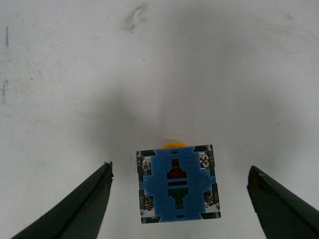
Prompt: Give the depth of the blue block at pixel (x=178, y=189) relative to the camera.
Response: approx. 84 millimetres

